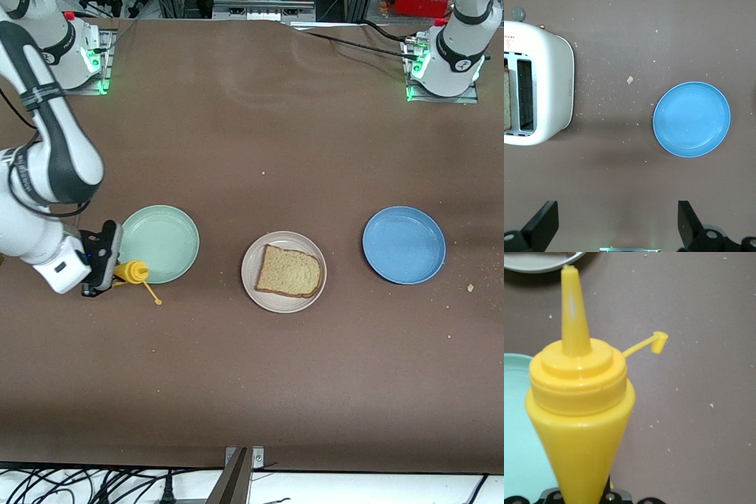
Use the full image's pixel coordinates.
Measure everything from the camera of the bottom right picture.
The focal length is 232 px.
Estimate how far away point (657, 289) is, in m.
0.306
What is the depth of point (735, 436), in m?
0.274
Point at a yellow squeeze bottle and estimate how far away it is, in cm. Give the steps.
Location: (578, 406)
Endpoints: (530, 387), (627, 422)
Apparent size = √((627 − 530)² + (422 − 387)²) = 103 px
Actual size ≈ 3.8 cm
Distance = focal length × actual size ÷ apparent size = 232 × 3.8 ÷ 103 = 8.6 cm
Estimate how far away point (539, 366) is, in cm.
8.2
